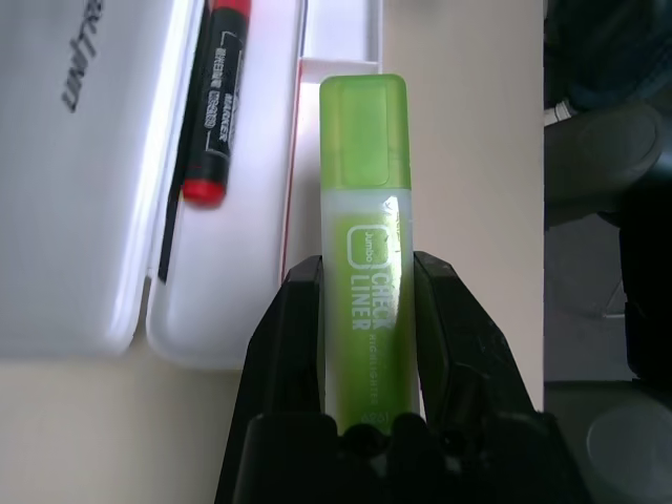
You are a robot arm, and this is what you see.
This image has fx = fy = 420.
Q1. Between the spot at pixel (195, 354) and the spot at pixel (437, 358), which is nearer the lens?
A1. The spot at pixel (437, 358).

Q2. If I'm looking through this camera, how far away is the spot at pixel (214, 74)?
A2. Depth: 0.176 m.

Q3. Estimate the distance from the camera to the spot at pixel (150, 356).
A3. The depth is 0.156 m.

Q4. Quick one: depth of the spot at pixel (151, 78)?
A4. The camera is 0.164 m from the spot at pixel (151, 78).

